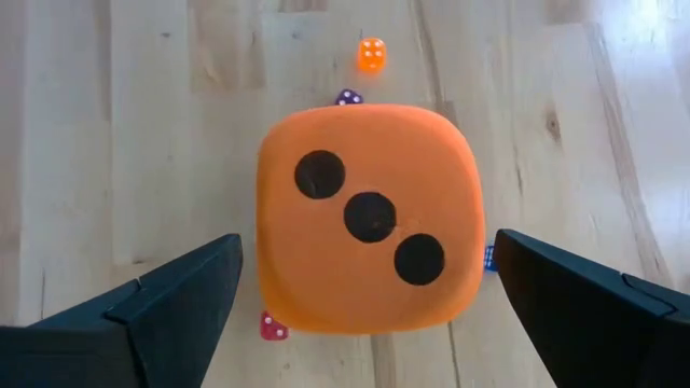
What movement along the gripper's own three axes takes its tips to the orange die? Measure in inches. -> left by 0.1 in; up by 0.3 in; forward by 0.4 in
